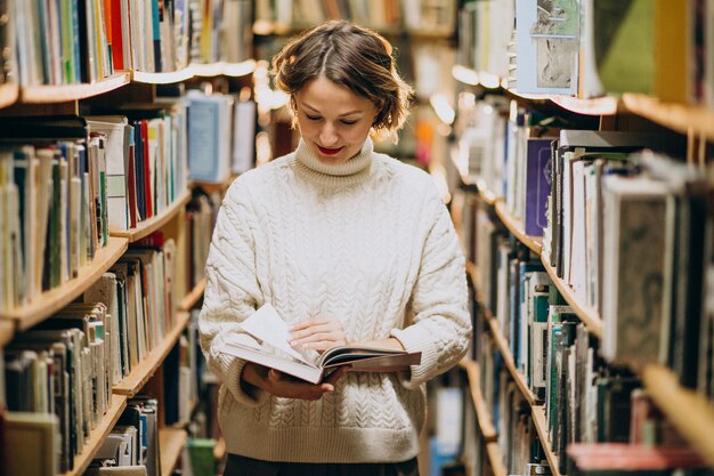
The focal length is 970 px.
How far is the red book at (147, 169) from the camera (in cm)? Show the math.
Edge pixels: (147, 122), (147, 216)
Physical span ≈ 27.0 cm
Apparent span = 216 − 122 = 94 px
Distance = focal length × physical span ÷ apparent span = 970 × 27.0 ÷ 94 = 278.6 cm
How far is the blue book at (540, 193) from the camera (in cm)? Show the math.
Edge pixels: (540, 138), (535, 236)
Physical span ≈ 27.8 cm
Apparent span = √((540 − 535)² + (236 − 138)²) = 98 px
Distance = focal length × physical span ÷ apparent span = 970 × 27.8 ÷ 98 = 275.2 cm
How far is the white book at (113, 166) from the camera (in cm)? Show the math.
Edge pixels: (105, 115), (128, 228)
Physical span ≈ 29.7 cm
Apparent span = √((128 − 105)² + (228 − 115)²) = 115 px
Distance = focal length × physical span ÷ apparent span = 970 × 29.7 ÷ 115 = 250.5 cm
